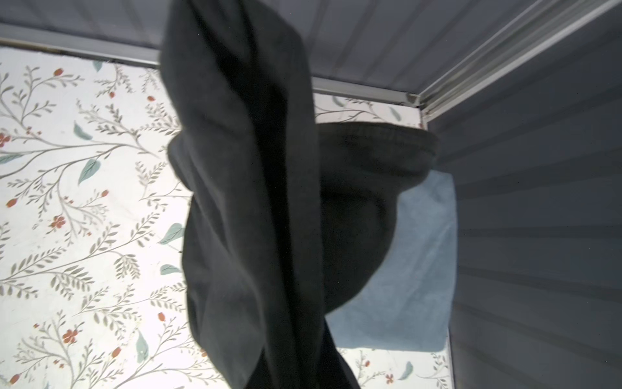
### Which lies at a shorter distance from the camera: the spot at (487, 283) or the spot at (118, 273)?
The spot at (118, 273).

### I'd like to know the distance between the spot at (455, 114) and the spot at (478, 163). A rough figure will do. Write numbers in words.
Four inches.

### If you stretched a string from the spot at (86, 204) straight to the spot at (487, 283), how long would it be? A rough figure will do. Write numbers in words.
Twenty-one inches.

